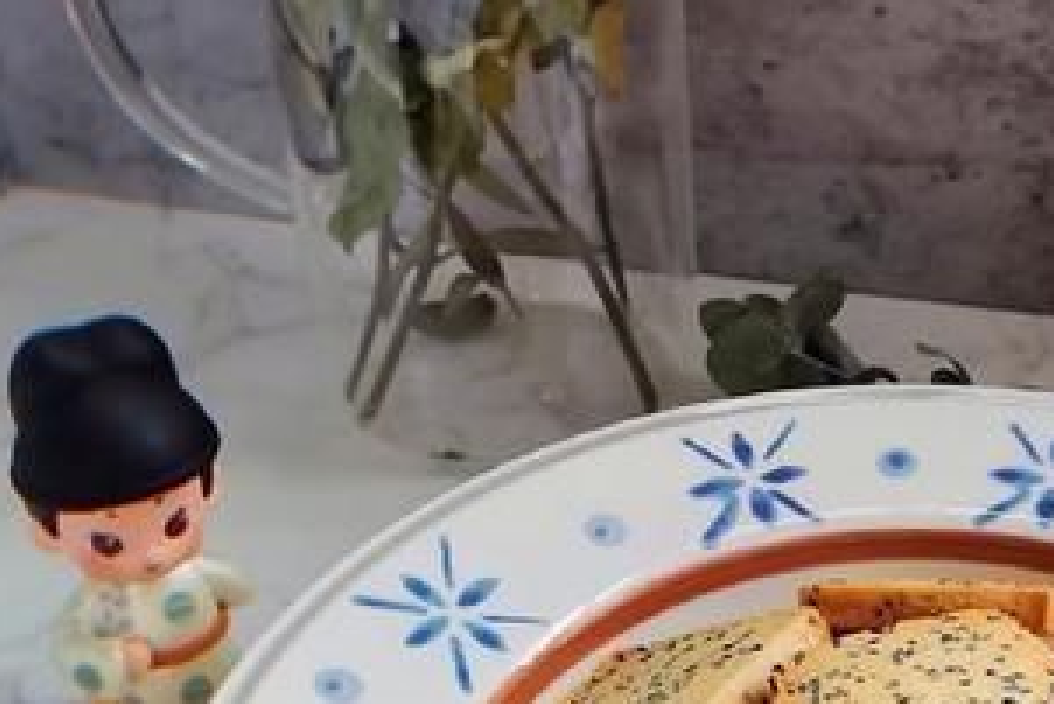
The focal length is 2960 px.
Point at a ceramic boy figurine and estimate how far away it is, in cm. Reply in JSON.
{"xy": [124, 534], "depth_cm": 53.0}
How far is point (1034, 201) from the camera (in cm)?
69.5
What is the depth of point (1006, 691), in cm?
51.5
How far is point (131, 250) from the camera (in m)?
0.776
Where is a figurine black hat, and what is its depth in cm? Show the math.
Position in the image: (103, 418)
Edge pixels: (12, 404), (218, 439)
Apparent span = √((218 − 12)² + (439 − 404)²) = 209 px
Physical span ≈ 3.7 cm
Depth = focal length × physical span ÷ apparent span = 2960 × 3.7 ÷ 209 = 52.4 cm
